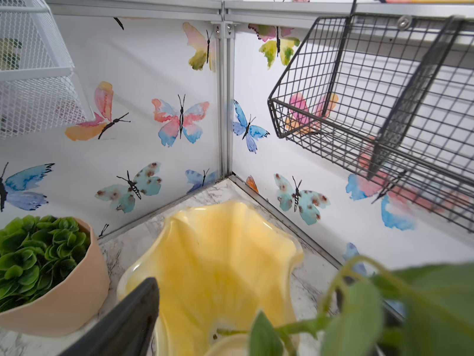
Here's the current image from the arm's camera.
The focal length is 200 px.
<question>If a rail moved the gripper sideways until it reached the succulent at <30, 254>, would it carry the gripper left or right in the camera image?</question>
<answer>left</answer>
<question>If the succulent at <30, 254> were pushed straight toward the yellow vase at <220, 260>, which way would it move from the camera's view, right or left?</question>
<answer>right</answer>
